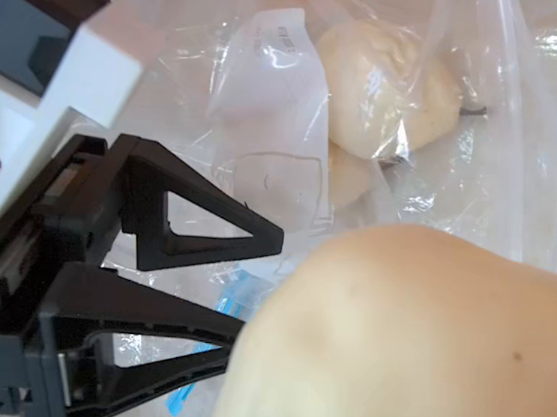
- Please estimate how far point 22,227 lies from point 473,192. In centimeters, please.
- about 20.6 cm
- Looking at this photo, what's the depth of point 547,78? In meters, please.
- about 0.245 m
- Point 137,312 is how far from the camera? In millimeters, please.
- about 186 mm
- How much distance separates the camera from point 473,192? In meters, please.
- about 0.269 m
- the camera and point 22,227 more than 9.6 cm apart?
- yep
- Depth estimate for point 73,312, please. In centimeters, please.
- about 17.9 cm
